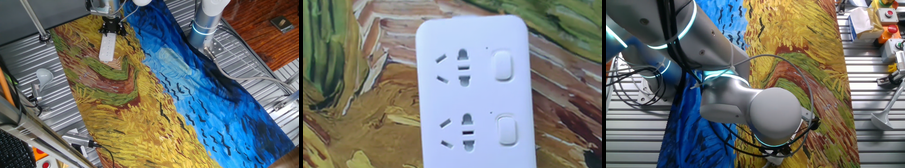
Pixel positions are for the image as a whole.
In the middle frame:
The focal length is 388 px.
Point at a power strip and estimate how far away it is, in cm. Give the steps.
Position in the image: (474, 138)
Edge pixels: (421, 142), (534, 134)
Size in the image = √((534 − 421)² + (142 − 134)²) = 113 px
Real size ≈ 7.3 cm
Depth = focal length × real size / size in the image = 388 × 7.3 / 113 = 25.1 cm
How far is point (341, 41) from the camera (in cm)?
27.5
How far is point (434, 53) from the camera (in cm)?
25.0
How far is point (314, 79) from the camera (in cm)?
27.4
